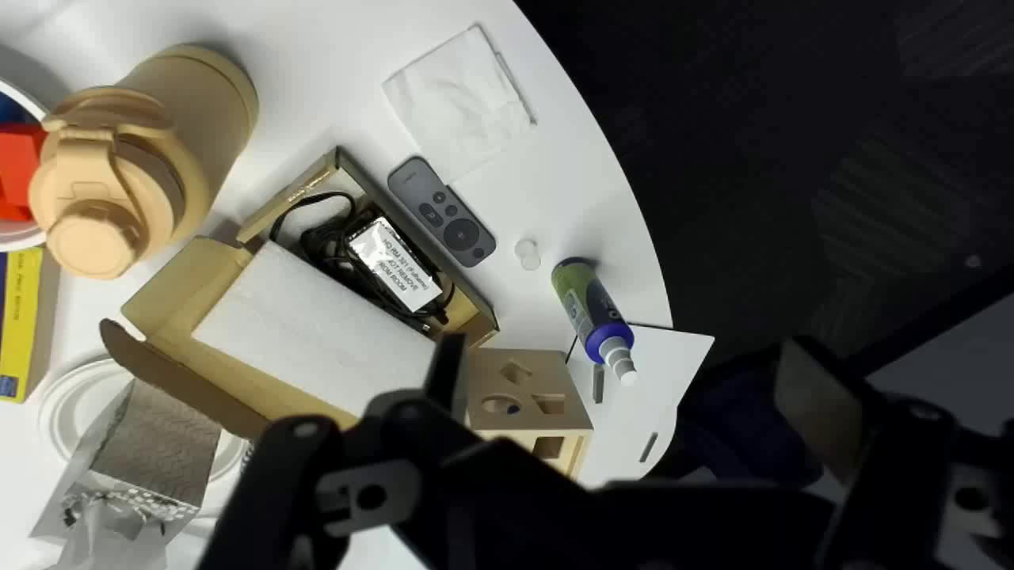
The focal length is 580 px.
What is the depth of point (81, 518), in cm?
57.1
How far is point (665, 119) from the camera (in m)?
1.462
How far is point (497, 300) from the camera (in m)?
0.696
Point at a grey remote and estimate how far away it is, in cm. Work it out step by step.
Location: (428, 196)
Edge pixels: (399, 167), (484, 258)
Apparent size = √((484 − 399)² + (258 − 167)²) = 125 px
Real size ≈ 13.8 cm
Distance = focal length × real size / apparent size = 580 × 13.8 / 125 = 64.0 cm
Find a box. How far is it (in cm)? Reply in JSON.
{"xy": [241, 397], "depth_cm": 58.3}
